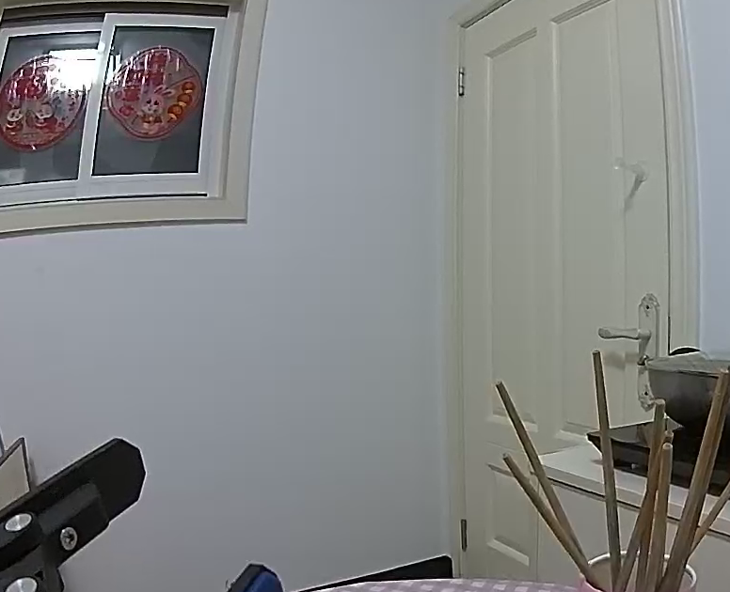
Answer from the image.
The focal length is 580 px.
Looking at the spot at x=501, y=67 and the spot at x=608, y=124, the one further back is the spot at x=501, y=67.
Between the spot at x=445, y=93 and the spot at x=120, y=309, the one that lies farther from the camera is the spot at x=445, y=93.
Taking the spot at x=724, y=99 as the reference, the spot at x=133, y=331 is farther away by 0.62 m.
